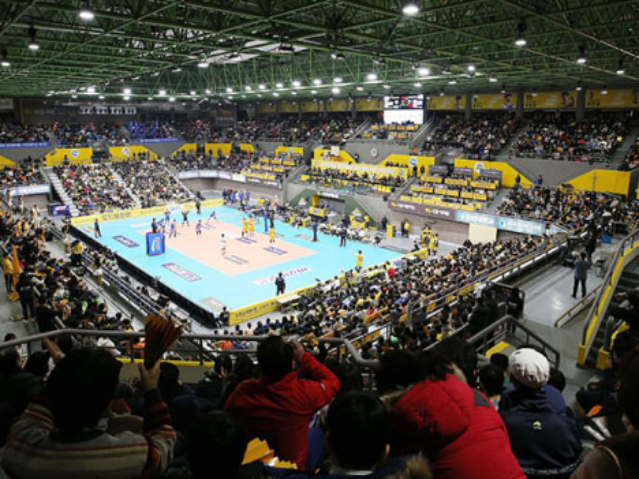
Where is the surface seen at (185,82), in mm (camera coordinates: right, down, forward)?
(-13260, -15454, 45675)

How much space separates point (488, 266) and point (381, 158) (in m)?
27.8

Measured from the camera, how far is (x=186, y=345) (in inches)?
552

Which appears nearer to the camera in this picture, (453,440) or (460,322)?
(453,440)

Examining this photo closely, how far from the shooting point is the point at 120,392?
14.4ft

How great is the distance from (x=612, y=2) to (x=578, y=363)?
9601 millimetres

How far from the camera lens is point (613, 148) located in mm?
32456

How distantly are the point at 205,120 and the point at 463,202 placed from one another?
142 ft

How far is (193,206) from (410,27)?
3011 centimetres

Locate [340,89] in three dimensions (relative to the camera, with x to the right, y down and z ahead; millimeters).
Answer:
(1864, -13377, 41501)

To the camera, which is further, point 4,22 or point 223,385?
point 4,22

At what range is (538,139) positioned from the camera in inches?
1442

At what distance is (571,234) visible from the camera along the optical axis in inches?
811

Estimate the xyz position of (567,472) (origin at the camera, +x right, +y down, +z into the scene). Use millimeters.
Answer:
(1534, 1447, 2887)

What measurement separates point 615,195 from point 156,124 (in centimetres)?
5273

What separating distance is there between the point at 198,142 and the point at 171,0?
47.9m

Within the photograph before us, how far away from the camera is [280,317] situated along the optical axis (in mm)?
20191

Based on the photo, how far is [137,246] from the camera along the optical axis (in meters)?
31.2

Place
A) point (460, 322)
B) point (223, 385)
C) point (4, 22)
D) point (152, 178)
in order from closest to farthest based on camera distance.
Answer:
point (223, 385), point (460, 322), point (4, 22), point (152, 178)

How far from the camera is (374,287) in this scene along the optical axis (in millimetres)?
19734

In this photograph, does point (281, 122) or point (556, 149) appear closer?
point (556, 149)

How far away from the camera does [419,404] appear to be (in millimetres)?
2321

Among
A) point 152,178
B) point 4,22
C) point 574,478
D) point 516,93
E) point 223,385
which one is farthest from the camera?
point 152,178
